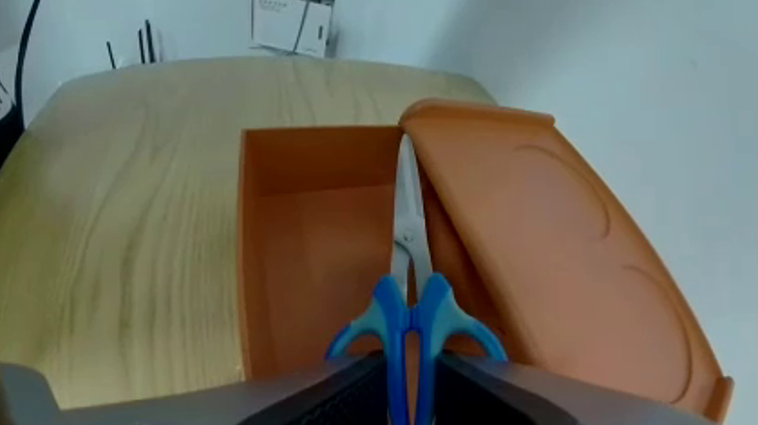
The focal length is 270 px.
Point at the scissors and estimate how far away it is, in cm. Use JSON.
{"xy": [391, 317], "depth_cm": 10.4}
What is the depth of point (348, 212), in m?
0.18
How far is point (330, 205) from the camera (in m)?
0.18
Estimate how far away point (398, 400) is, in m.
0.10
